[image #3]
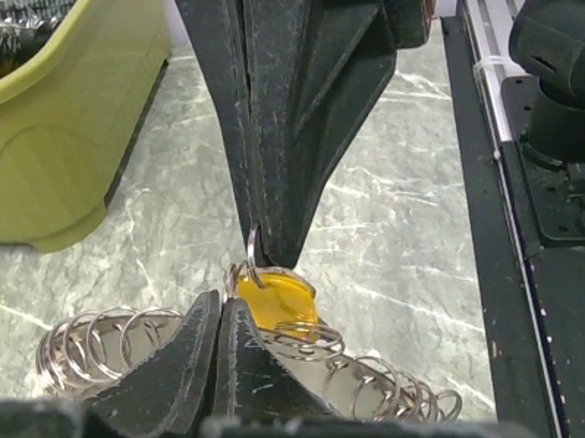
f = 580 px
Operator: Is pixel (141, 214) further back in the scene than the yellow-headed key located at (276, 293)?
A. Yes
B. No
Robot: A. Yes
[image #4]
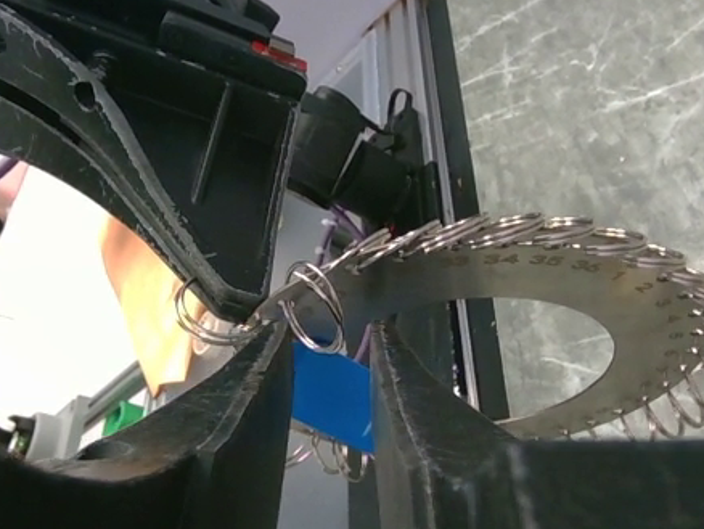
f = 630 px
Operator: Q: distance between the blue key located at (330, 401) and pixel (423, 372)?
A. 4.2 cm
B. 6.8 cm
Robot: B. 6.8 cm
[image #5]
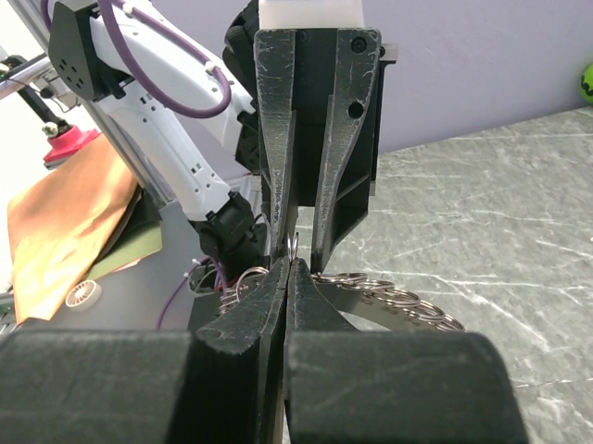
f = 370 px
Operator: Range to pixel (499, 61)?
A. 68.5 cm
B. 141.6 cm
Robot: A. 68.5 cm
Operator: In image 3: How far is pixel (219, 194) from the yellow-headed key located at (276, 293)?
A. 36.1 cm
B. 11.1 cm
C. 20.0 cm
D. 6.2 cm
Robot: A. 36.1 cm
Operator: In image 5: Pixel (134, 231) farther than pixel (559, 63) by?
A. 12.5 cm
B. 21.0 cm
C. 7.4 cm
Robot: A. 12.5 cm
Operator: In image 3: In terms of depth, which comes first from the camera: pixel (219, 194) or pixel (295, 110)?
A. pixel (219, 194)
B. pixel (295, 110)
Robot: B. pixel (295, 110)
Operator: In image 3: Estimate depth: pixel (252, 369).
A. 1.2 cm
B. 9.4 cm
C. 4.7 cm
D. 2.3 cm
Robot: B. 9.4 cm
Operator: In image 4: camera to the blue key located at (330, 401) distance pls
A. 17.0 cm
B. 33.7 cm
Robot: A. 17.0 cm
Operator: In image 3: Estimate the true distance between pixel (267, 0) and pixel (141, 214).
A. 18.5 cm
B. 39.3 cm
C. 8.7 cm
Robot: B. 39.3 cm
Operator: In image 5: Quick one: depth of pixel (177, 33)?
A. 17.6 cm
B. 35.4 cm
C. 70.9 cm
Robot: B. 35.4 cm
